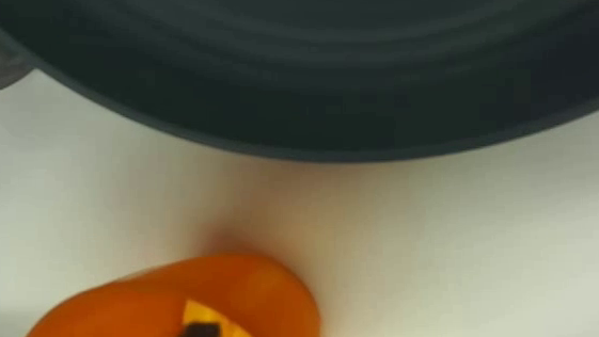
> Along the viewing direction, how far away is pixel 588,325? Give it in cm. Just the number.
23.0
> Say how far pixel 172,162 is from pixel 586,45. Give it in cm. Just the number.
12.8
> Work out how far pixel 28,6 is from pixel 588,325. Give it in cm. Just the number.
17.7
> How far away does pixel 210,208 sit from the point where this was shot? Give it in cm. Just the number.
24.8
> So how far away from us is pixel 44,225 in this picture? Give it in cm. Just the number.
26.2
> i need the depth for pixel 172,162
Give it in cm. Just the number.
24.8
